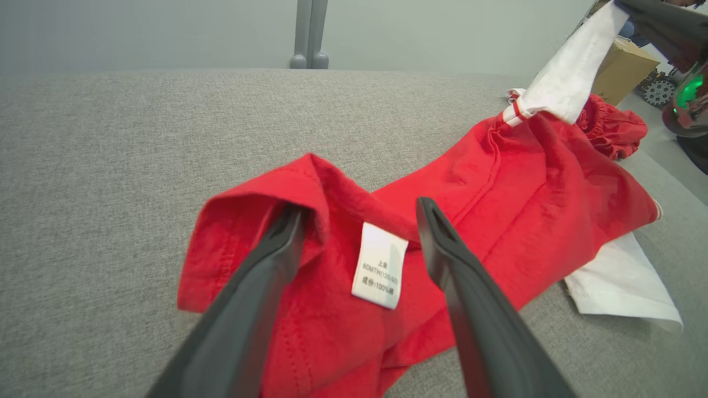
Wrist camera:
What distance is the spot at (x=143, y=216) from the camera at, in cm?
14.2
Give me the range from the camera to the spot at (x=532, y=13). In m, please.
0.733
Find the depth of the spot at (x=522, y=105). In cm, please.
21.4
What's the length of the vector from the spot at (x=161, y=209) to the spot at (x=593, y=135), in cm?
43.6
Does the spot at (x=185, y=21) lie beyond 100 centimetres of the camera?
no
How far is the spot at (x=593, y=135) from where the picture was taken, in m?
0.311
